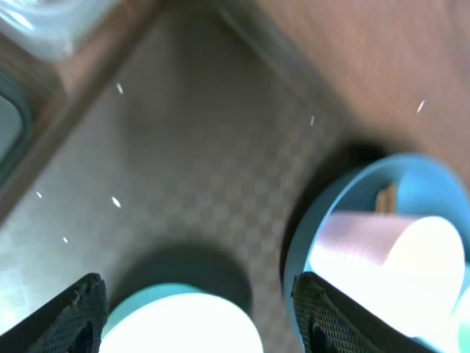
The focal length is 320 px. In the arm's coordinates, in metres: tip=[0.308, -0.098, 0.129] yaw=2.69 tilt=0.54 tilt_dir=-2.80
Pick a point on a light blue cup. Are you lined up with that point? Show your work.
Light blue cup: pixel (433, 195)
Spot straight below the gripper: (119, 211)
Gap right in the picture: about 0.275 m
Gap up in the picture: about 0.004 m
Picture right, in the arm's axes = (cos(yaw), sin(yaw)) = (cos(2.69), sin(2.69)) = (-0.900, 0.436)
Picture up, in the arm's axes = (-sin(yaw), cos(yaw)) = (-0.436, -0.900)
Move = gap right * picture right + gap up * picture up = 0.275 * (-0.900, 0.436) + 0.004 * (-0.436, -0.900) = (-0.249, 0.116) m
Target = tip + move = (0.308, -0.098) + (-0.249, 0.116) = (0.059, 0.018) m
Length of the move = sqrt((-0.249)^2 + 0.116^2) = 0.275 m
Lined up (within 0.02 m)? 0.275 >= 0.02, so no
